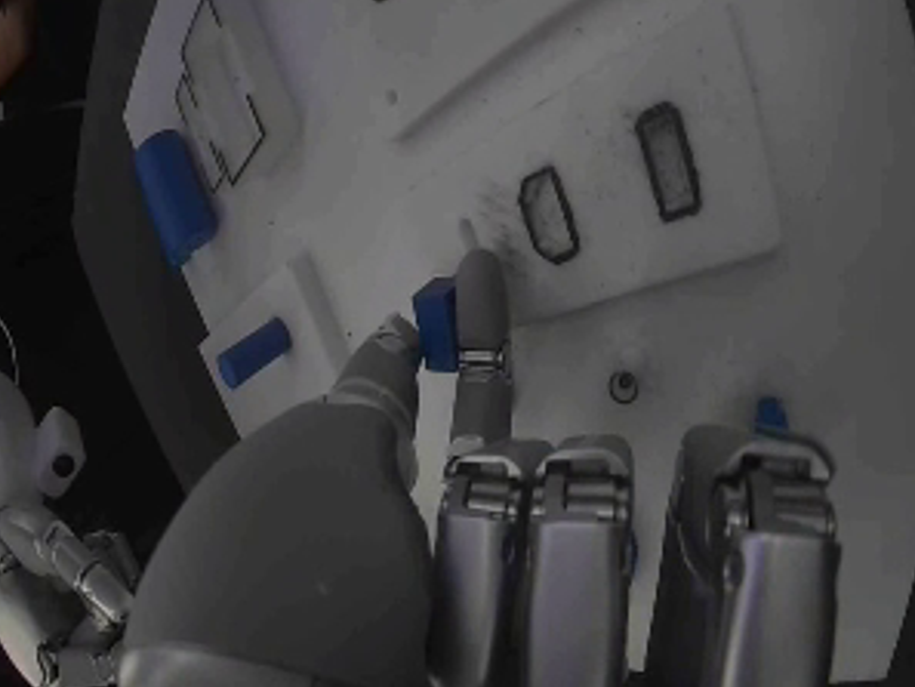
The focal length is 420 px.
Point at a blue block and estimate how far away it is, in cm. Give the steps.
Location: (183, 214)
Opposite edges: (153, 136), (196, 248)
Apparent span = sqrt((196 - 153)^2 + (248 - 136)^2) = 120 px
Real span ≈ 5.9 cm
Distance = focal length * real span / apparent span = 420 * 5.9 / 120 = 20.6 cm
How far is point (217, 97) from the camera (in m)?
0.160
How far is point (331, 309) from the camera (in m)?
0.195
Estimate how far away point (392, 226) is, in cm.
15.6
